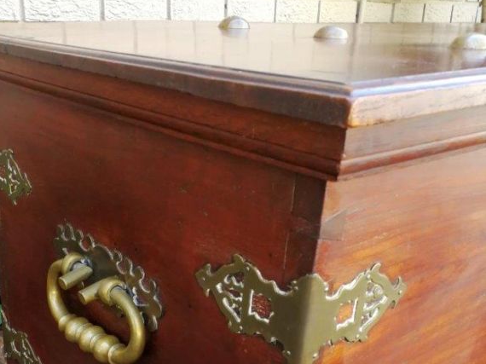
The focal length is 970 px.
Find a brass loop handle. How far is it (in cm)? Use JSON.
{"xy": [83, 326], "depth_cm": 97.5}
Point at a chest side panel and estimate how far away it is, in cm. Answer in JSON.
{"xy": [193, 344], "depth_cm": 89.7}
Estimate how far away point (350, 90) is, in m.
0.689
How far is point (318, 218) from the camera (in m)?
0.747
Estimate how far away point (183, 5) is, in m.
1.965
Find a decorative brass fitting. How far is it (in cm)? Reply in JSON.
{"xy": [298, 307], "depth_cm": 77.7}
